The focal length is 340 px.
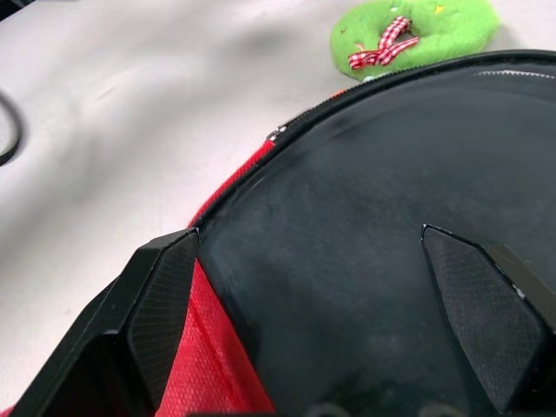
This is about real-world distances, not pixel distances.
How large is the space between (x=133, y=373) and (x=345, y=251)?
0.238ft

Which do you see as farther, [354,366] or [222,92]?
[222,92]

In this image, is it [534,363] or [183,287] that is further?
[183,287]

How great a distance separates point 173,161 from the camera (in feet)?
0.68

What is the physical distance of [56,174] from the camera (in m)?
0.23

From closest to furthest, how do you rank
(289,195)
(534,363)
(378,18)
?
(534,363)
(289,195)
(378,18)

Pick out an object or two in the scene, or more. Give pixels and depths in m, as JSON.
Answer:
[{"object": "paddle", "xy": [407, 226], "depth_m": 0.112}]

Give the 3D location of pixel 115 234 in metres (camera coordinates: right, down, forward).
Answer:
(-0.086, 0.015, 0.187)

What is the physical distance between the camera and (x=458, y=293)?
0.09m

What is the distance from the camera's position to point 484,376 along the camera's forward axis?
74 millimetres

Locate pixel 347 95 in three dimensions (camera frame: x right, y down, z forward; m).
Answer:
(0.031, -0.047, 0.144)

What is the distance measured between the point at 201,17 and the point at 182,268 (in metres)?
0.28

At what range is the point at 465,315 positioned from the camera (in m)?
0.08

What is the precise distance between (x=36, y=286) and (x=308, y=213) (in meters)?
0.16

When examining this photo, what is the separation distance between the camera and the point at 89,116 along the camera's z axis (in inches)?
10.21

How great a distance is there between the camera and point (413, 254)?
0.11 metres

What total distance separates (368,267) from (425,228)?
2.1 cm

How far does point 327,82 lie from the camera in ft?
0.68
